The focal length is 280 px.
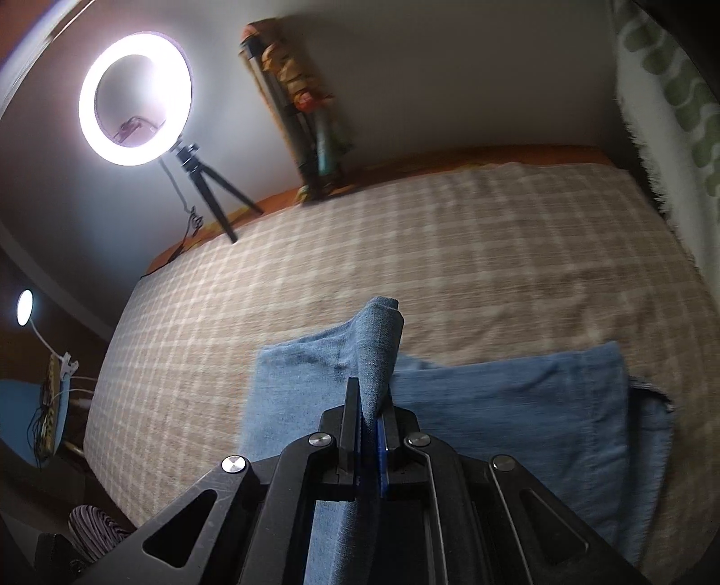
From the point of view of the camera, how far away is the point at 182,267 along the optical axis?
49.8cm

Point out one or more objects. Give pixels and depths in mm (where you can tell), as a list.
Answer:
- small lamp [25, 306]
- small tripod [203, 186]: 387 mm
- pants [518, 396]
- patterned curtain [675, 113]

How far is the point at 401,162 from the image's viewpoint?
1.360 feet

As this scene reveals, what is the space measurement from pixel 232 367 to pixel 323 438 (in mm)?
254

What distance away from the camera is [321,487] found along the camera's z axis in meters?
0.07

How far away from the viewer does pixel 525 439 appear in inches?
5.93

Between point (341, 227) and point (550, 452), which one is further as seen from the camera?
point (341, 227)

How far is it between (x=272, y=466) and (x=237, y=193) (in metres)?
0.49

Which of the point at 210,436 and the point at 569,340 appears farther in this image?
the point at 210,436

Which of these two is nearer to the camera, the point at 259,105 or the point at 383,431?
the point at 383,431

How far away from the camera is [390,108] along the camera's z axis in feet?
1.14

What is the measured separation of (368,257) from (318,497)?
27.0 cm

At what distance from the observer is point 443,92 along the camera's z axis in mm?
312

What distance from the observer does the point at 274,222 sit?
0.43 metres

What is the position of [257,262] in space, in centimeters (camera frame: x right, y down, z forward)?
(-15.6, -7.0, 38.3)

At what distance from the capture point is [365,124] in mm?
373

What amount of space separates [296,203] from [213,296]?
206 millimetres

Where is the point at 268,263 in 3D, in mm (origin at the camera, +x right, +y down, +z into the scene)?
(-133, -65, 371)
